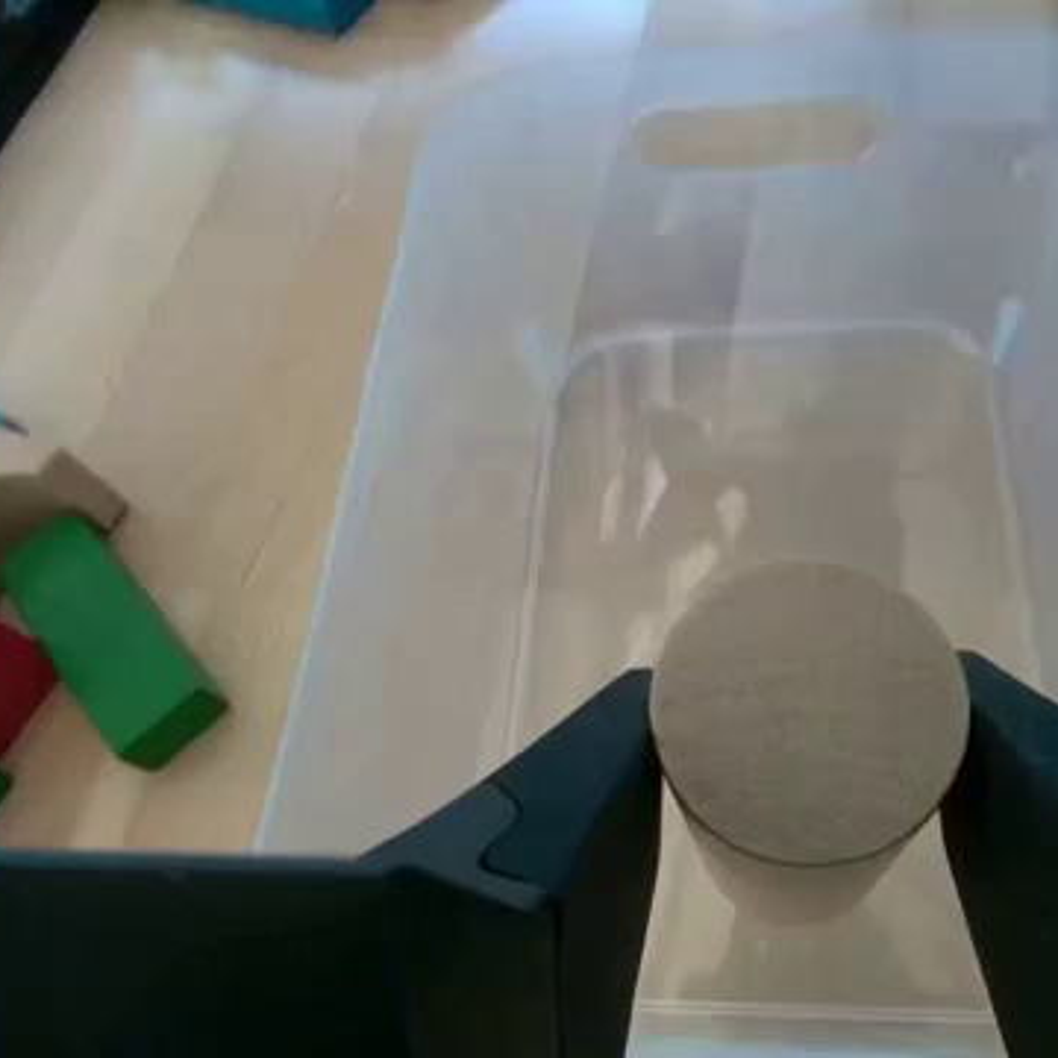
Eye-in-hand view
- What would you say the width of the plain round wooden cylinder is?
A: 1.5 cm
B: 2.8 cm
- B
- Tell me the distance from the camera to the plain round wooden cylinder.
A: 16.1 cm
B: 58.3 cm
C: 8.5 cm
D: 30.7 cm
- C
